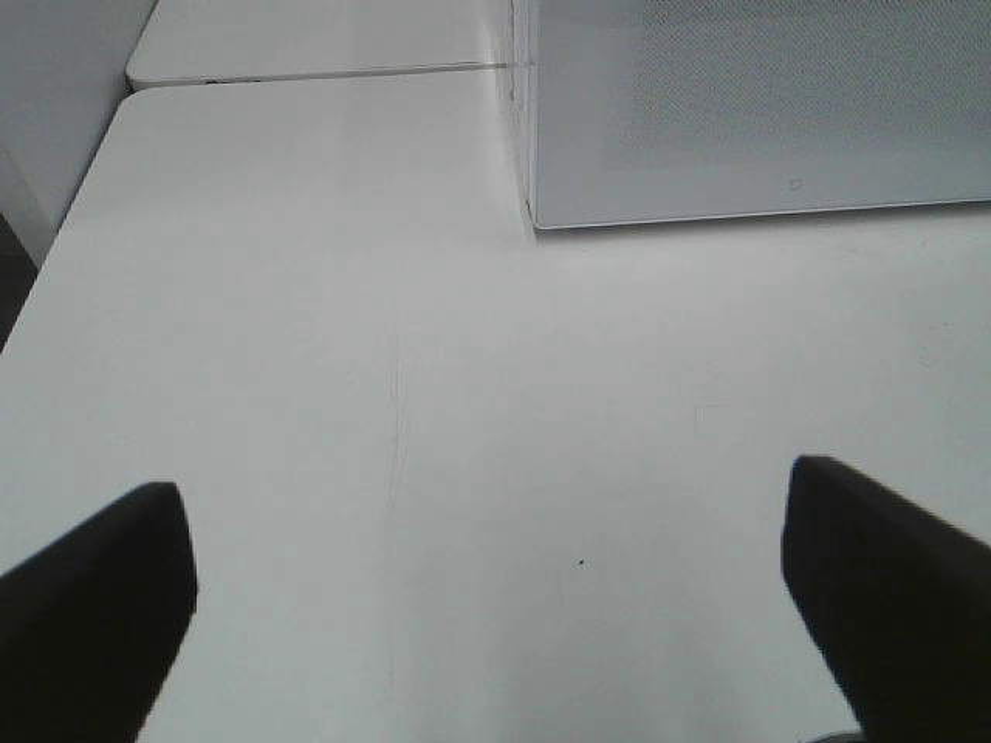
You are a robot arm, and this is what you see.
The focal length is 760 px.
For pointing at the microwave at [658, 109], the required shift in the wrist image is up.
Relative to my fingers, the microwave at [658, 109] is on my right.
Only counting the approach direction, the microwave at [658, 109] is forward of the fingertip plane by 0.37 meters.
